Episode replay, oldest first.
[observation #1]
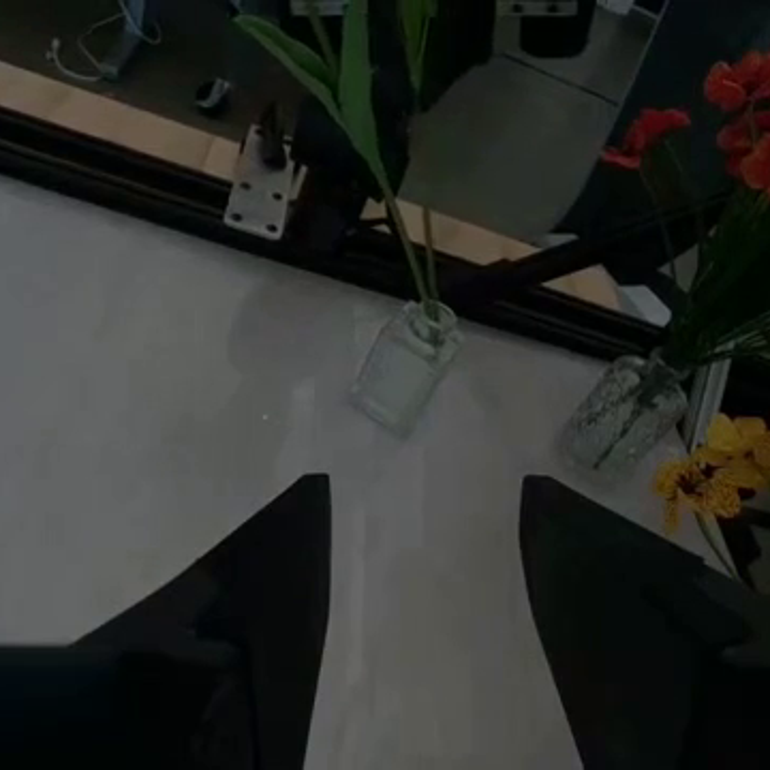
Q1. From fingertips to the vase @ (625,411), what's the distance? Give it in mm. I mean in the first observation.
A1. 447mm

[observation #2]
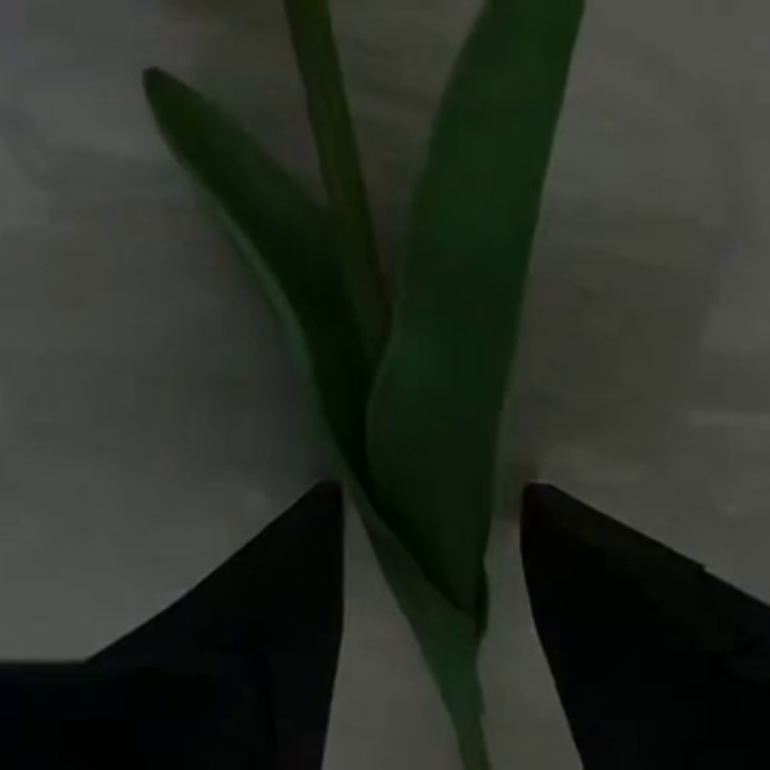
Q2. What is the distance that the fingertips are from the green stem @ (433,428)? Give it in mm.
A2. 13mm

